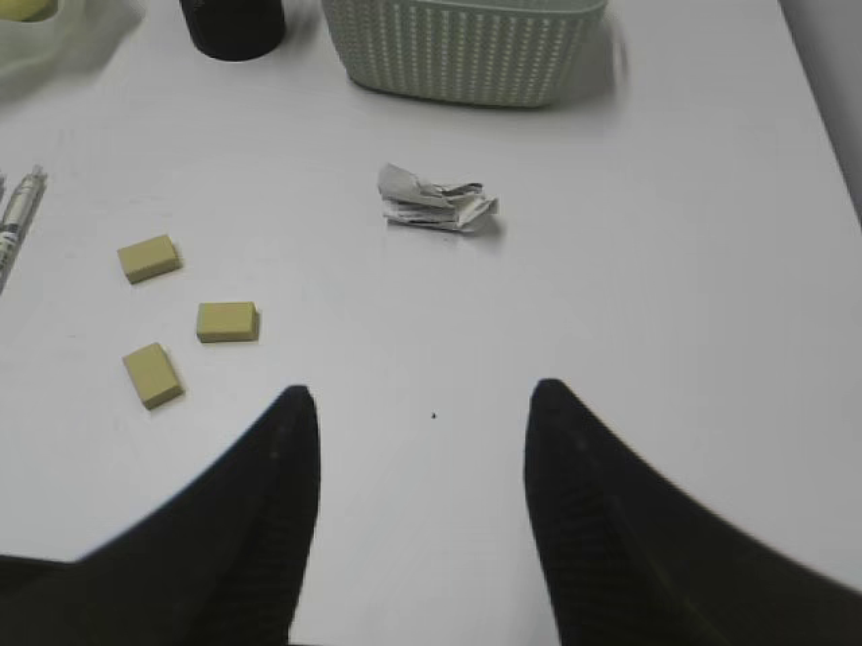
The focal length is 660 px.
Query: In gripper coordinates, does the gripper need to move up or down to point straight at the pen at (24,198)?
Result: down
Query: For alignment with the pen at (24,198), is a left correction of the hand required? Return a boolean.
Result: true
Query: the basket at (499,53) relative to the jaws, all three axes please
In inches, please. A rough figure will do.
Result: right 2 inches / up 2 inches / forward 14 inches
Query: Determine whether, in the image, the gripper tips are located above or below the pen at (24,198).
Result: below
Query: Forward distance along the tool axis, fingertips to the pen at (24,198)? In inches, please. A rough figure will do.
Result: 13 inches
